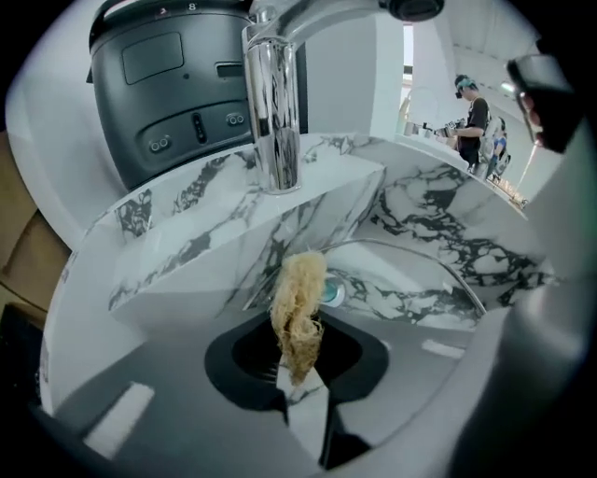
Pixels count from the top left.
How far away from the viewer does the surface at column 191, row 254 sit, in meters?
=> Estimated at 0.088 meters.
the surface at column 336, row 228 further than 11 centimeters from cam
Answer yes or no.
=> Yes
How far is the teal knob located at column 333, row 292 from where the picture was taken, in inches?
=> I'd say 7.6 inches.
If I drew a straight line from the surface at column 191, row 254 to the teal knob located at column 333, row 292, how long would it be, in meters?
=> 0.182 meters
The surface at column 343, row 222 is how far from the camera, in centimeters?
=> That's 20.7 centimeters.
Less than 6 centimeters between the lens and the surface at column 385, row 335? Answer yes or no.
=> No
